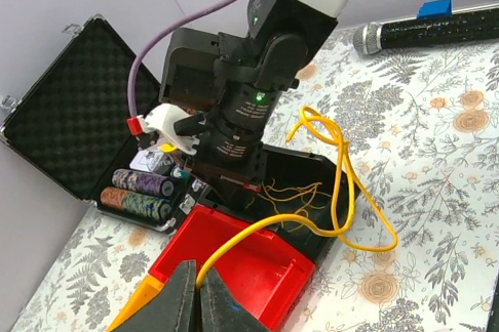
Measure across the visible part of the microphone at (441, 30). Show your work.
Real span ≈ 4.1 cm
Endpoints: (439, 16), (443, 45)
Span in pixels = √((443 - 439)² + (45 - 16)²) = 29 px
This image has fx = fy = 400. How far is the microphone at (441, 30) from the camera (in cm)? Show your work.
Depth = focal length × real span / span in pixels = 400 × 4.1 / 29 = 56.6 cm
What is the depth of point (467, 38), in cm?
57.8
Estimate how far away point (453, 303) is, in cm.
41.7
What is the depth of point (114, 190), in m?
0.747
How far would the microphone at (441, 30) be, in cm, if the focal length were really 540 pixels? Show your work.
Depth = focal length × real span / span in pixels = 540 × 4.1 / 29 = 76.3 cm
